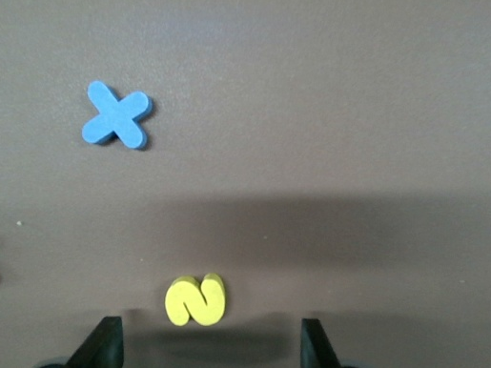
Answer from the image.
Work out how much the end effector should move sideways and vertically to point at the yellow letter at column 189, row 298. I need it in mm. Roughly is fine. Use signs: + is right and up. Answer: (-10, 19)
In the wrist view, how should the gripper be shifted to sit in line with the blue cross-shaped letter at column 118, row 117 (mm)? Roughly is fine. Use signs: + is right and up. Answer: (-37, 93)
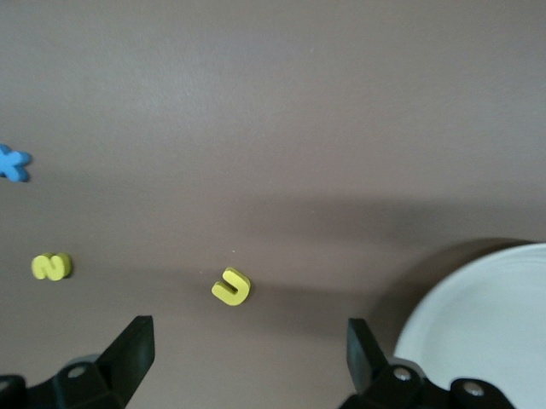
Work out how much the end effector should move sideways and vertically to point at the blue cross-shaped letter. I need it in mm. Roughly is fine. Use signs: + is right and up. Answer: (-177, 83)
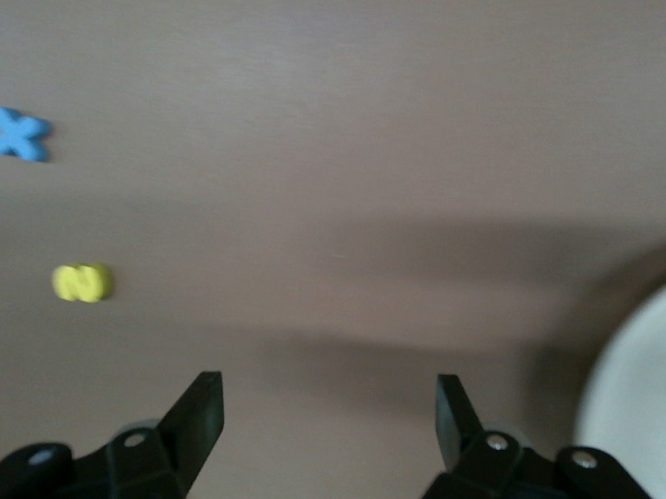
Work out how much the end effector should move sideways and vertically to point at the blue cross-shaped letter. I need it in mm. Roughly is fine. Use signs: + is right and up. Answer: (-162, 104)
